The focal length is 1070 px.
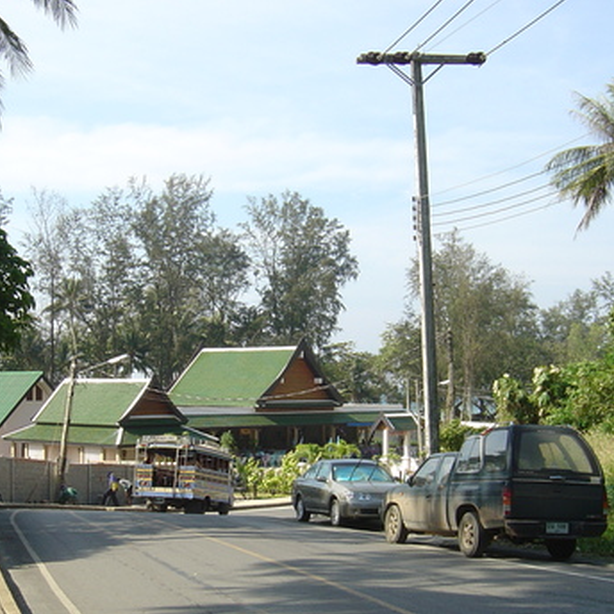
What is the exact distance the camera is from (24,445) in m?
58.2

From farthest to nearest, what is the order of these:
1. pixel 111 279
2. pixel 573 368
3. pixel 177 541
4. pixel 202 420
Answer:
pixel 111 279 → pixel 202 420 → pixel 573 368 → pixel 177 541

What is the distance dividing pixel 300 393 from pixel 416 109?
37.2m

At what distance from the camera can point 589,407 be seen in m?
27.6

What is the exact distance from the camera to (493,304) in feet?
226

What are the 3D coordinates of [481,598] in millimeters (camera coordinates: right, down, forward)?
(1893, 3180, 11627)

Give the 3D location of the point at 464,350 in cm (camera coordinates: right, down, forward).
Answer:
(1008, 282, 6891)

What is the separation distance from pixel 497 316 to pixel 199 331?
21.8m

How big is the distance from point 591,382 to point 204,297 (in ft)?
173

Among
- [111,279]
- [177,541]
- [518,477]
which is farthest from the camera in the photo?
[111,279]

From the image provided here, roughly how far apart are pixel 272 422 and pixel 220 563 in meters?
43.5

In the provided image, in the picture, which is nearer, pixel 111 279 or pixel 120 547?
pixel 120 547

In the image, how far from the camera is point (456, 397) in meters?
76.2

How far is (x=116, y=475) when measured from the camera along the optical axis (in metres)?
45.4

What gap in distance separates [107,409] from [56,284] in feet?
60.4

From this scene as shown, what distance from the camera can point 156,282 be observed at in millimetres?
75972

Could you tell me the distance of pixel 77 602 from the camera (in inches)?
463

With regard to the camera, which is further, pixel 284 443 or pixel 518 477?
pixel 284 443

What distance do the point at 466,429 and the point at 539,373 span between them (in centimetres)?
592

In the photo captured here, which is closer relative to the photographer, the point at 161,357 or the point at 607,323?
the point at 607,323

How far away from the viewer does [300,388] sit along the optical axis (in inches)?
2415

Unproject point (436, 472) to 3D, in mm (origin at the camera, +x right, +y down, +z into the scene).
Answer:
(2135, 2732, 17686)

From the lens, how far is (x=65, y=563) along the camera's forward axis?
15606 millimetres
